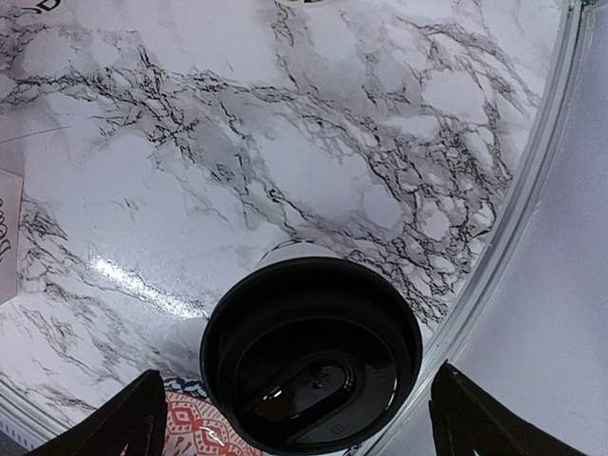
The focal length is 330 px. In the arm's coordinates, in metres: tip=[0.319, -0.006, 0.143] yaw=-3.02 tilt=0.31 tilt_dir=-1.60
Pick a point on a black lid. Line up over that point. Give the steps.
Black lid: pixel (311, 351)
Going straight down, the gripper lands at: (297, 372)
Gap right in the image ≈ 0.004 m
Gap up in the image ≈ 0.010 m
Image right, in the arm's axes = (cos(yaw), sin(yaw)) = (cos(-3.02), sin(-3.02)) = (-0.993, -0.121)
Image up, in the arm's axes = (-sin(yaw), cos(yaw)) = (0.121, -0.993)
Move = gap right · image right + gap up · image up = 0.004 · (-0.993, -0.121) + 0.010 · (0.121, -0.993) = (-0.003, -0.010) m
New position = tip + move = (0.319, -0.006) + (-0.003, -0.010) = (0.316, -0.016) m
Length of the move = √((-0.003)² + (-0.010)²) = 0.010 m
Already lined up (within 0.02 m)? 0.010 < 0.02, so yes
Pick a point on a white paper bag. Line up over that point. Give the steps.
White paper bag: pixel (11, 182)
Going straight down, the gripper lands at: (297, 372)
Gap right in the image ≈ -0.237 m
Gap up in the image ≈ 0.074 m
Image right, in the arm's axes = (cos(yaw), sin(yaw)) = (cos(-3.02), sin(-3.02)) = (-0.993, -0.121)
Image up, in the arm's axes = (-sin(yaw), cos(yaw)) = (0.121, -0.993)
Move = gap right · image right + gap up · image up = -0.237 · (-0.993, -0.121) + 0.074 · (0.121, -0.993) = (0.244, -0.045) m
New position = tip + move = (0.319, -0.006) + (0.244, -0.045) = (0.563, -0.051) m
Length of the move = √(0.244² + (-0.045)²) = 0.248 m
Already lined up (within 0.02 m)? 0.248 ≥ 0.02, so no
